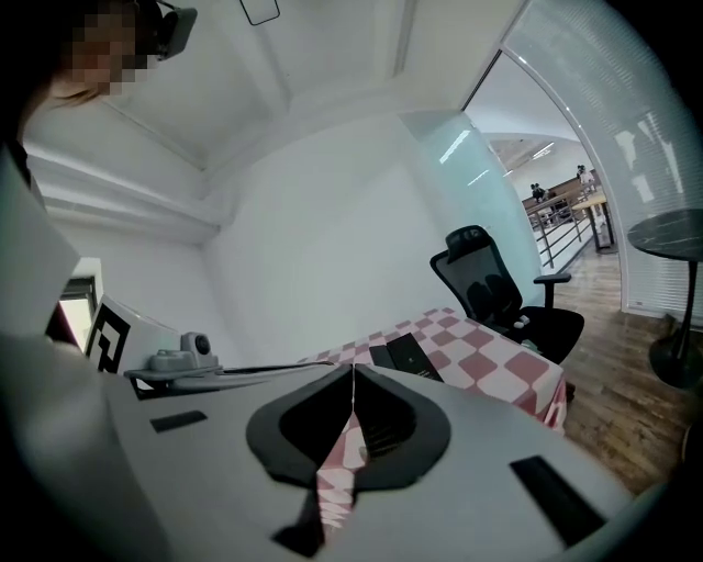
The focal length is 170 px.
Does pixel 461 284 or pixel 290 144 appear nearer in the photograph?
pixel 461 284

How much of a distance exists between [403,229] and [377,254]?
0.985ft

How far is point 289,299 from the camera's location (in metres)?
1.33

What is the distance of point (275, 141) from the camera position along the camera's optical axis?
1.32 metres

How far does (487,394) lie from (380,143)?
182.3cm

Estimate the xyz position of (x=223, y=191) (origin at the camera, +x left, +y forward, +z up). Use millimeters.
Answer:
(1353, 1344, 923)

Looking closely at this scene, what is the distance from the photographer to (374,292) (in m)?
1.32

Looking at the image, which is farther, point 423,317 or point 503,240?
point 503,240

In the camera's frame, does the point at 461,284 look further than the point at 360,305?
No

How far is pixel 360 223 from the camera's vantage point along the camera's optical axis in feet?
4.29

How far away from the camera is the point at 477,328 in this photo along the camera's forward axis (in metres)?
0.43

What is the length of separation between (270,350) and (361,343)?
3.485 feet

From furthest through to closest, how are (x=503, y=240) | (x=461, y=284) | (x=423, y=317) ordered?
(x=503, y=240), (x=461, y=284), (x=423, y=317)

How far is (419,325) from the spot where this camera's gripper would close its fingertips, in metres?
0.63

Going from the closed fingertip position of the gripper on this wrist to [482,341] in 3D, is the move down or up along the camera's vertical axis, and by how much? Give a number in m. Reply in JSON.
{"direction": "down", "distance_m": 0.112}

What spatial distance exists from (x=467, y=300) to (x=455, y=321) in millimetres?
488

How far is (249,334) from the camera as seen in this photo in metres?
1.35

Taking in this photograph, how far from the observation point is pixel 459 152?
4.021 feet

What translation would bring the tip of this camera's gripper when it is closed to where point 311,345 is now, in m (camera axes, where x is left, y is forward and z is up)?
(0.352, 1.232, -0.504)

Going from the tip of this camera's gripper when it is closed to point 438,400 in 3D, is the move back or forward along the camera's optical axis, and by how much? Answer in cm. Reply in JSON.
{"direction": "back", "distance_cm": 5.2}

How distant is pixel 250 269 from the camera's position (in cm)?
133.8

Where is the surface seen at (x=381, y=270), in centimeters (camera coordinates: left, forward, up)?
(-22.5, 131.2, 7.6)

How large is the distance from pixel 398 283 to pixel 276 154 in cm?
169.6

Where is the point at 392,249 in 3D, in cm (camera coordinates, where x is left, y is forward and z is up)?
(-31.5, 130.6, 24.5)

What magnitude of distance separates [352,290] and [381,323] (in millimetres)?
362

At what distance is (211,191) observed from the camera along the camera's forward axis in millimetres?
1356

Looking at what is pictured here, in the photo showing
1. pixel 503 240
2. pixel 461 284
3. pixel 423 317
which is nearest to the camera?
pixel 423 317
